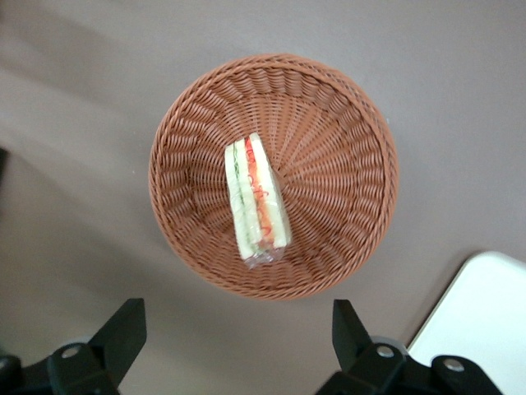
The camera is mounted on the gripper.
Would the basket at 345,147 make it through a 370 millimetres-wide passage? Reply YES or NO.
YES.
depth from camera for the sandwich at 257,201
Approx. 33.4 centimetres.
